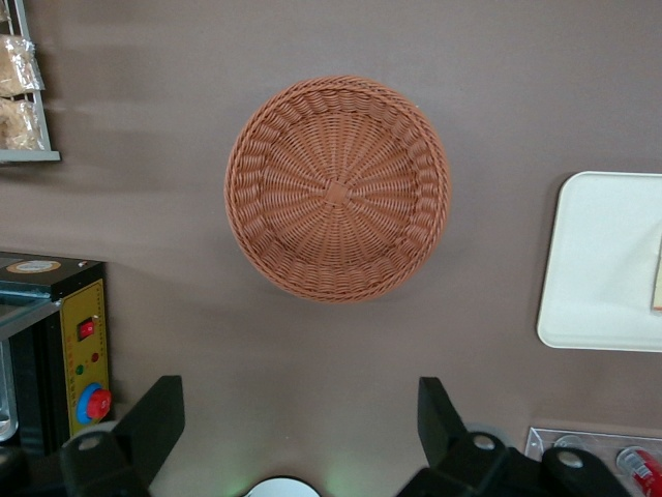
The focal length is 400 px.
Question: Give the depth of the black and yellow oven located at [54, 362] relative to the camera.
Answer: 52.8 cm

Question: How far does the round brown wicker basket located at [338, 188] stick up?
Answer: 5.9 cm

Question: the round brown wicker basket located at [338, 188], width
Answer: 28.7 cm

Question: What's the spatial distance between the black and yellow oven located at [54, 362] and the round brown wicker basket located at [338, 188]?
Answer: 44.5 cm

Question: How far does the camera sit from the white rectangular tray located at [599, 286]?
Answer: 59.1 cm

